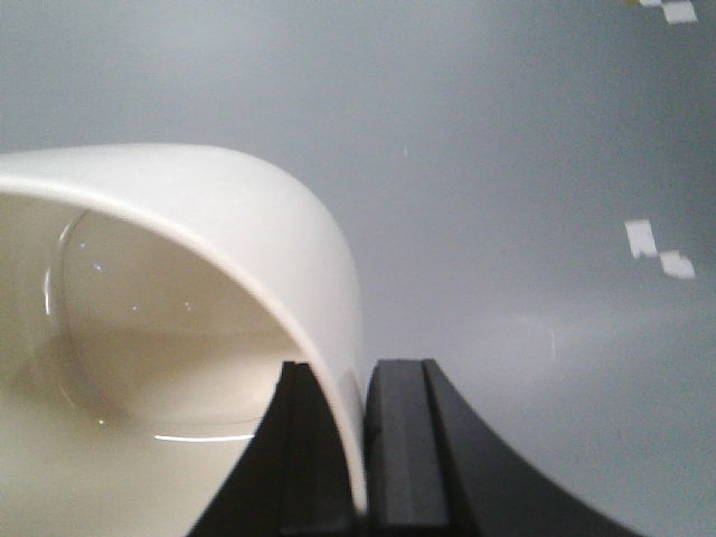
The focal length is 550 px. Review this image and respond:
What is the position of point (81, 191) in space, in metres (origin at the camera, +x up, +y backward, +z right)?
(0.009, -0.086, -0.042)

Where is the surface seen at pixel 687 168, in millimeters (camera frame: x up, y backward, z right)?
(173, -1176, 695)

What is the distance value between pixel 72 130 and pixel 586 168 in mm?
1154

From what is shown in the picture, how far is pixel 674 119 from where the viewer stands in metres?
1.209

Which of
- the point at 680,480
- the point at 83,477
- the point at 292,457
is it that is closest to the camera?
the point at 292,457

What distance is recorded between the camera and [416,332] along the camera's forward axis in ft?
3.644

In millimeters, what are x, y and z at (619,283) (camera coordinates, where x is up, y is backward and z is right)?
(-67, -1117, 525)

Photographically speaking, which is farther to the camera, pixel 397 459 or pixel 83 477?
pixel 83 477

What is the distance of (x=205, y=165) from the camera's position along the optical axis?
0.121m

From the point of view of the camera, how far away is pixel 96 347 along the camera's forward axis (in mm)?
176

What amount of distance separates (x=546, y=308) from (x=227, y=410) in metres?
1.029

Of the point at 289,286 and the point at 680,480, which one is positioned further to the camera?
the point at 680,480

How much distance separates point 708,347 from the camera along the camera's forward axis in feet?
3.524

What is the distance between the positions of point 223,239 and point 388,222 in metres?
1.096

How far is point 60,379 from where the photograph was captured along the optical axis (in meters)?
0.174

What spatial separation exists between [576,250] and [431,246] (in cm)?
29.6

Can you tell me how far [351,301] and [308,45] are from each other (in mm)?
1287

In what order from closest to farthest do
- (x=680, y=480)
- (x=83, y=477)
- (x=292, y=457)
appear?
1. (x=292, y=457)
2. (x=83, y=477)
3. (x=680, y=480)

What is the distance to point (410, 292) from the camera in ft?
3.721

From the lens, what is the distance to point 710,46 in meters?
1.254

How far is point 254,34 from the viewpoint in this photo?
4.367 ft

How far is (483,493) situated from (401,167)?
3.820 ft
